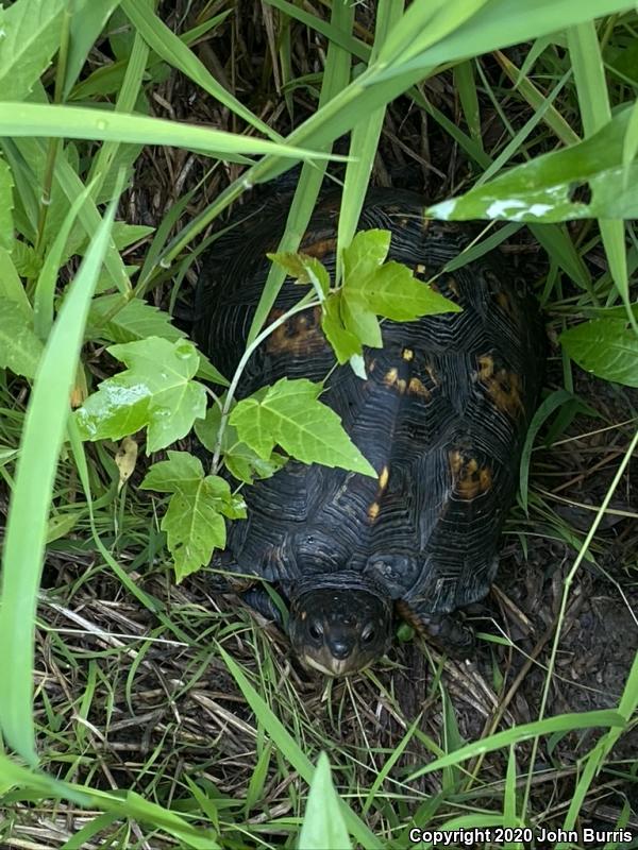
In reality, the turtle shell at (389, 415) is 4.2 inches wide.
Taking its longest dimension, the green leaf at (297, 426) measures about 1.6 inches.
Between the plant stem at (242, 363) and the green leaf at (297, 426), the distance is 0.9 inches.
